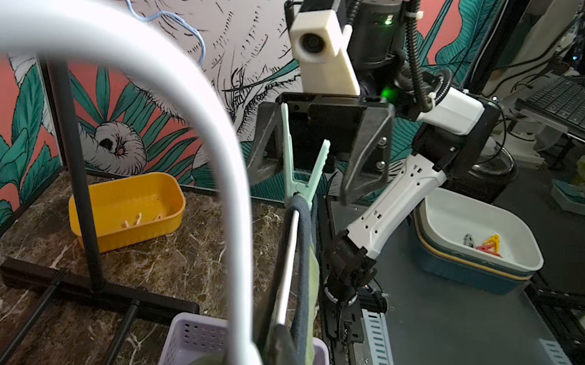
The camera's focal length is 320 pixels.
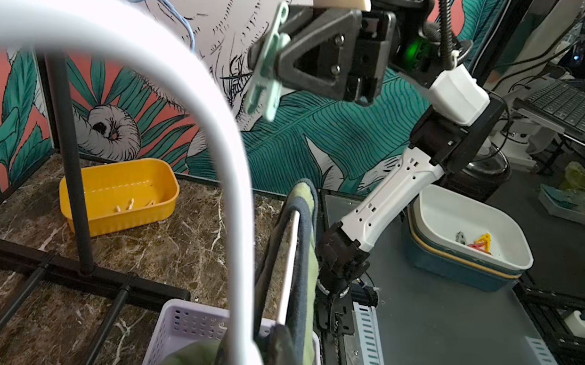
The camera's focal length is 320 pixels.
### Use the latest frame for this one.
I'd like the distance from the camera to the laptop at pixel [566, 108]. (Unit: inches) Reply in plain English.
Depth: 28.5 in.

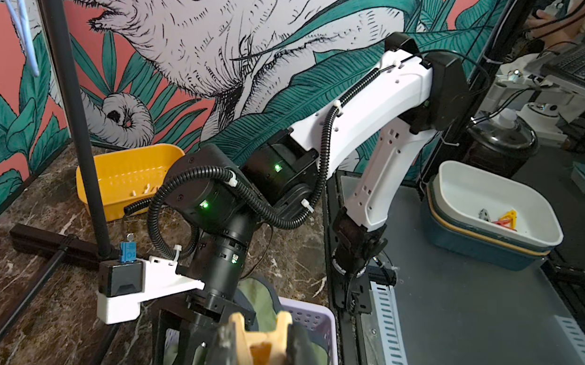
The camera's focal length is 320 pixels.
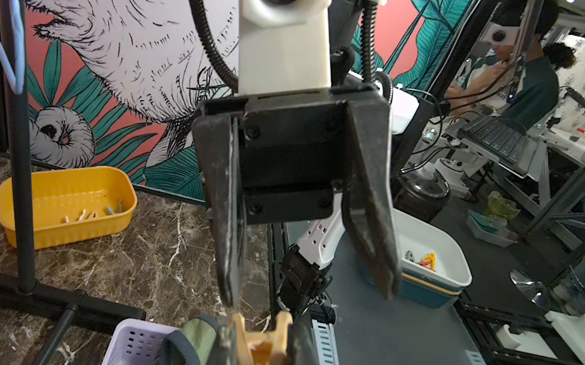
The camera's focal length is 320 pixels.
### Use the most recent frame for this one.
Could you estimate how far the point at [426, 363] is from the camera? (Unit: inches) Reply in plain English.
It's about 28.9 in away.

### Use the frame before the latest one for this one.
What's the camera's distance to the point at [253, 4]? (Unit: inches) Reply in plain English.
Looks like 26.5 in.

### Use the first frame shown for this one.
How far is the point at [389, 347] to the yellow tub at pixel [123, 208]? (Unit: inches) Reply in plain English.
They're about 25.9 in apart.

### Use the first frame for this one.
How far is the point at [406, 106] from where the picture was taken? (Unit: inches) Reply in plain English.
Estimated at 14.9 in.

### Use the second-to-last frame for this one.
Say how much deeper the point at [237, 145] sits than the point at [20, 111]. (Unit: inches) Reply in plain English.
The point at [237, 145] is 10.5 in farther back.

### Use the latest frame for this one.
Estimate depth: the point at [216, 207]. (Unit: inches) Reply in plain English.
Roughly 5.2 in.

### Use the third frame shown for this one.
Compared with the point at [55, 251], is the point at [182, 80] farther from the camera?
yep

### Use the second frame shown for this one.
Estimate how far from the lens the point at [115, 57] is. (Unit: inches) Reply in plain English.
About 1.7 in from the camera.

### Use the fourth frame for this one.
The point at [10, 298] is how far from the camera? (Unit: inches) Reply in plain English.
The depth is 18.4 in.

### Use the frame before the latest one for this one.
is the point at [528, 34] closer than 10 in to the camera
nope

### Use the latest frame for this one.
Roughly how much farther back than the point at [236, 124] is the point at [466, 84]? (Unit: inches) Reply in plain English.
That's about 25.4 in.

